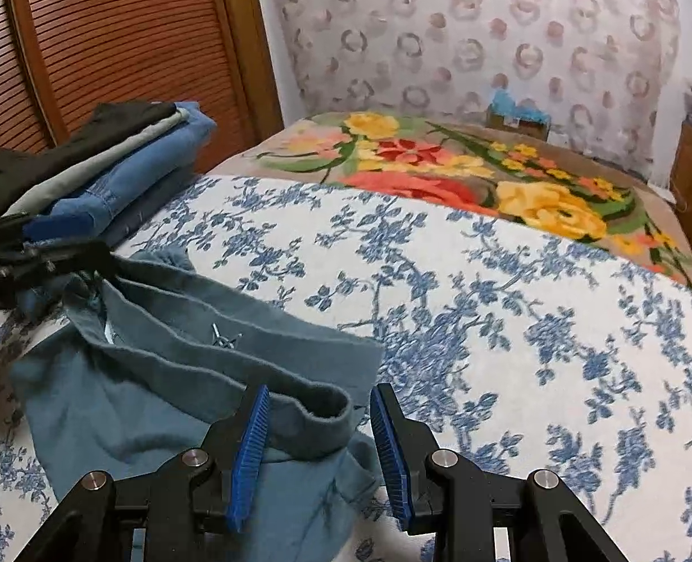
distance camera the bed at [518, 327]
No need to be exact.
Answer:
roughly 19 cm
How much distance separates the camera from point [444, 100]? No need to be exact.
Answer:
roughly 172 cm
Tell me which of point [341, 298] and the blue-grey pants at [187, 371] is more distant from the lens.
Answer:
point [341, 298]
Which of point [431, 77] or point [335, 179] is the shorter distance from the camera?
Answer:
point [335, 179]
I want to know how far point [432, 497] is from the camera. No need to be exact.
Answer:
roughly 6 cm
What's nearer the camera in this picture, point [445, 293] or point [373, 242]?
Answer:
point [445, 293]
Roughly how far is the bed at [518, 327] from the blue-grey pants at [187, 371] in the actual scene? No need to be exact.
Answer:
roughly 18 cm
